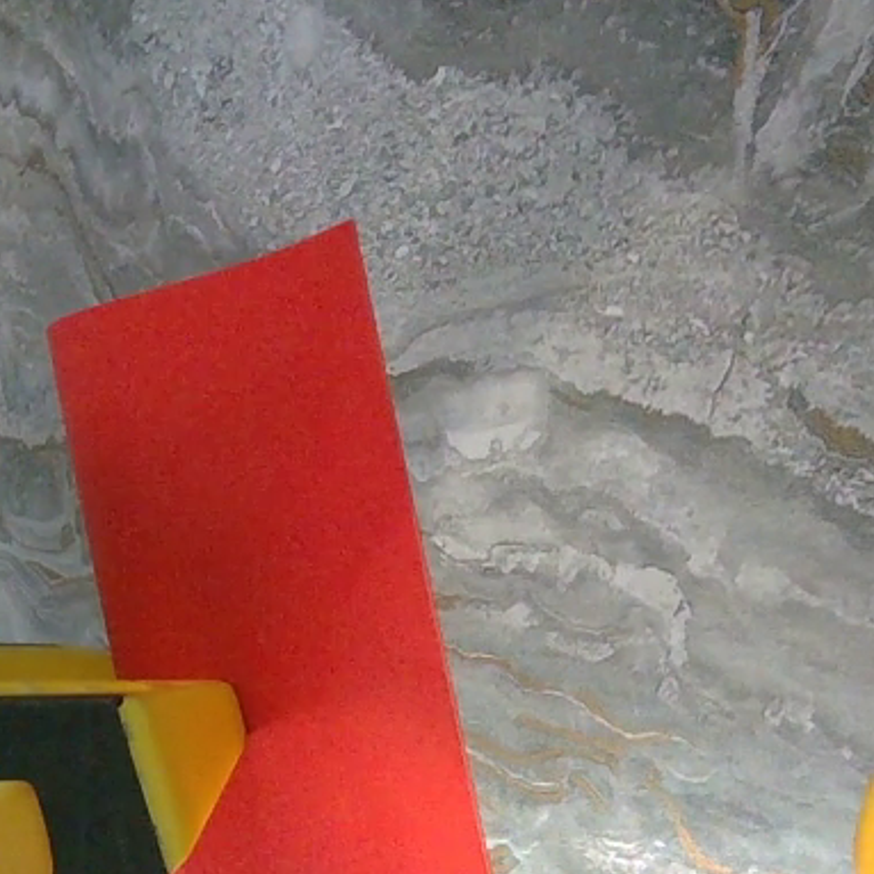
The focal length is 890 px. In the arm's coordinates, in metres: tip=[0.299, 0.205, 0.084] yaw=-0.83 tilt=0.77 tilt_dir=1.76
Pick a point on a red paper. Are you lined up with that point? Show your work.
Red paper: pixel (229, 414)
Going straight down, the gripper lands at: (717, 671)
Gap right in the image ≈ -0.112 m
Gap up in the image ≈ 0.044 m
Image right, in the arm's axes = (cos(yaw), sin(yaw)) = (cos(-0.83), sin(-0.83)) = (0.675, -0.738)
Image up, in the arm's axes = (-sin(yaw), cos(yaw)) = (0.738, 0.675)
Move = gap right · image right + gap up · image up = -0.112 · (0.675, -0.738) + 0.044 · (0.738, 0.675) = (-0.043, 0.112) m
New position = tip + move = (0.299, 0.205) + (-0.043, 0.112) = (0.256, 0.317) m
Length of the move = √((-0.043)² + 0.112²) = 0.120 m
Lined up (within 0.02 m)? 0.120 ≥ 0.02, so no
